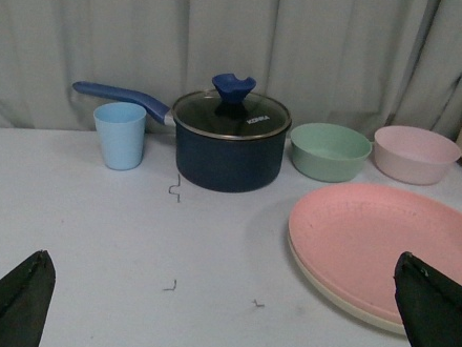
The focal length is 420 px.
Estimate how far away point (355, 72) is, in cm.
65.4
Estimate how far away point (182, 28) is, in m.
0.62
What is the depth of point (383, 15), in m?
0.60
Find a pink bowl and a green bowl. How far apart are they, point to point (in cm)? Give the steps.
Pink bowl: at (406, 161), depth ≈ 60.0 cm
Green bowl: at (318, 142), depth ≈ 69.0 cm
Offset in the image plane ≈ 10.3 cm
Depth offset = 69.0 − 60.0 = 9.0 cm
Distance = √(offset in the image plane² + depth offset²) = √(10.3² + 9.0²) = 13.7 cm
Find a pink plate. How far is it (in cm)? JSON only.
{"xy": [351, 229], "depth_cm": 51.0}
